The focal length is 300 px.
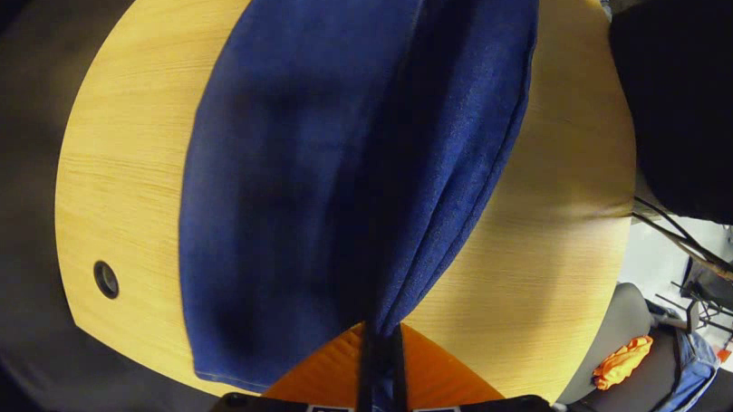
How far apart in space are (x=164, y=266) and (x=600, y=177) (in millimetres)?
407

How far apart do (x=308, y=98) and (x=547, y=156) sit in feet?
0.624

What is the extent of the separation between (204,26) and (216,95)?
0.114m

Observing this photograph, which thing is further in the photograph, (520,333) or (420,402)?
(520,333)

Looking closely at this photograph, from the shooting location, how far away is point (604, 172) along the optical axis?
195 millimetres

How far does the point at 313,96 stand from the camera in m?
0.187

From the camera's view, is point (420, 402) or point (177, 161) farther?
point (177, 161)

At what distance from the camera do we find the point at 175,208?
212 millimetres

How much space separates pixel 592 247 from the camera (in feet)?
0.660

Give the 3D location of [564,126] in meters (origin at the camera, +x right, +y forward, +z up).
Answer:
(0.165, 0.193, 0.077)

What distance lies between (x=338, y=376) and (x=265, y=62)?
22.8 cm

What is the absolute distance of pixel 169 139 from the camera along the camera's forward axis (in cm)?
20.9

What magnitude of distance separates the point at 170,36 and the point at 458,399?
391mm

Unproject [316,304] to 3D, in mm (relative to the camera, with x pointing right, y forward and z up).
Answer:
(-36, 193, -79)

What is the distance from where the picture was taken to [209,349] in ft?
0.702

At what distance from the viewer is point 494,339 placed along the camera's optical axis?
208mm

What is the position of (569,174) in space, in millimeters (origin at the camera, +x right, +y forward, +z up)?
(168, 197, 31)

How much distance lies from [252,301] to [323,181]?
0.390 feet

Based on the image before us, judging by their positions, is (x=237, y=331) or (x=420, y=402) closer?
(x=420, y=402)

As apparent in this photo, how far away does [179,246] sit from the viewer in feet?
0.679

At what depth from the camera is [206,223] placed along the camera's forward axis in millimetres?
198
